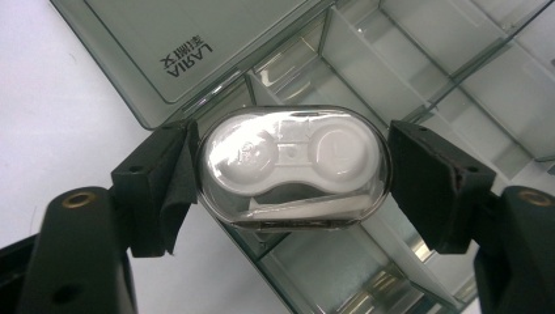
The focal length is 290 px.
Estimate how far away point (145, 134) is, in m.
0.160
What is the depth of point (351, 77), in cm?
15.4
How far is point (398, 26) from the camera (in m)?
0.169
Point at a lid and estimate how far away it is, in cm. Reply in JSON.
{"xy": [293, 166], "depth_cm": 8.3}
